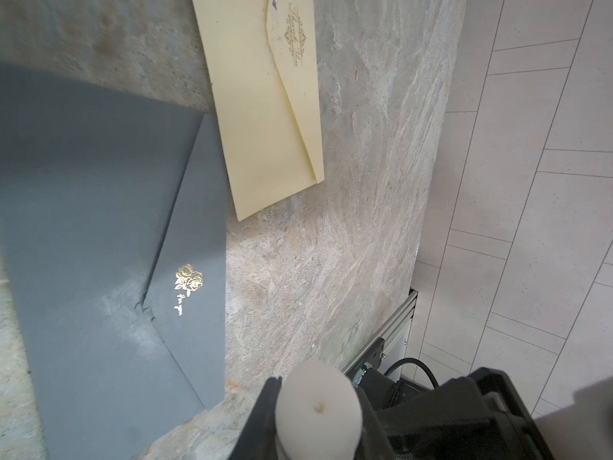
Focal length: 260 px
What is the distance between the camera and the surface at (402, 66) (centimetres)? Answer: 35.1 cm
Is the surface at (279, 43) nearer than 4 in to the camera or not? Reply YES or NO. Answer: NO
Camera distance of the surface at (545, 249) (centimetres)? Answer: 51.1 cm
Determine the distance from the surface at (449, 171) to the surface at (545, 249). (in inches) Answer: 9.3 in
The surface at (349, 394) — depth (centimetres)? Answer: 6.6 cm
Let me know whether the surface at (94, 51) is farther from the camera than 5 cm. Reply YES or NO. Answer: YES
